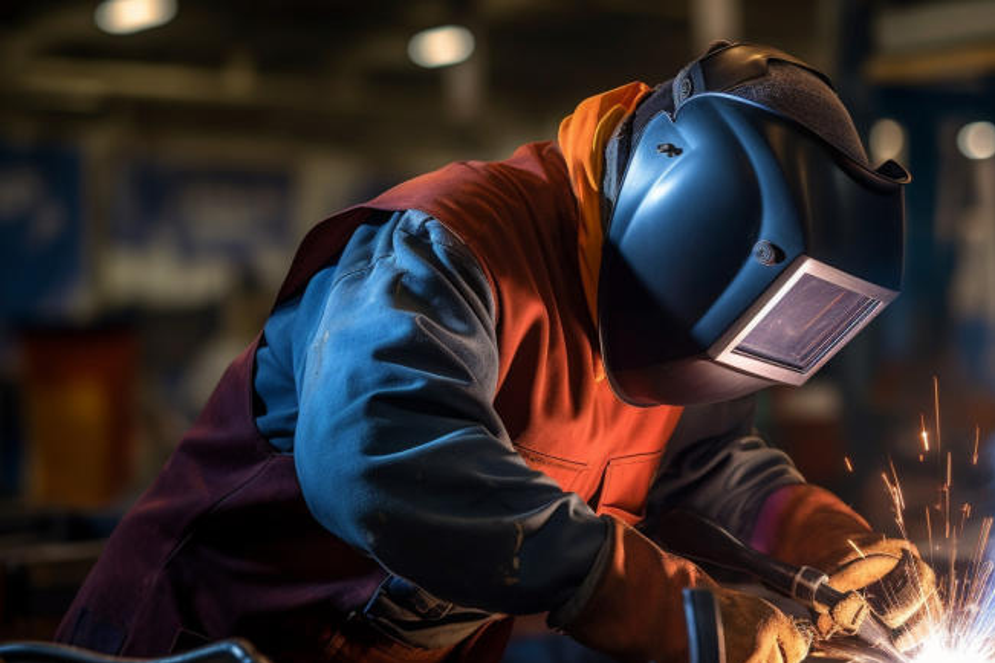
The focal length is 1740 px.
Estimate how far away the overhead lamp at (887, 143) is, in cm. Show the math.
Edge pixels: (886, 117), (886, 161)
Actual size ≈ 23.1 cm
Apparent size = 161 - 117 = 44 px
Distance from the camera = focal length * actual size / apparent size = 1740 * 23.1 / 44 = 913.5 cm
